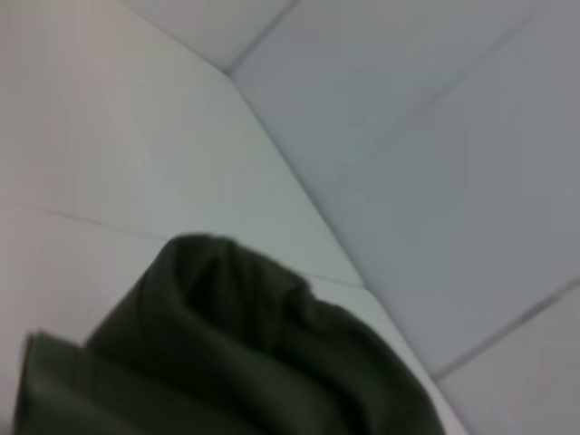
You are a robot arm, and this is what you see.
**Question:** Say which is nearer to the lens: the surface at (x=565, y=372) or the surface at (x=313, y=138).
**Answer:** surface at (x=565, y=372)

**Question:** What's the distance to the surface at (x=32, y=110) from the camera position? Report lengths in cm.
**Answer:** 51.2

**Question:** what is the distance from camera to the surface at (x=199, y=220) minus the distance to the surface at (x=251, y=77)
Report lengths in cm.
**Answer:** -55.7

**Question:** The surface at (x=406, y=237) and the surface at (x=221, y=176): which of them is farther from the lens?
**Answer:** surface at (x=406, y=237)

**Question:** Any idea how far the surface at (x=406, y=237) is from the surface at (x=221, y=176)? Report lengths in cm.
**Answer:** 34.7

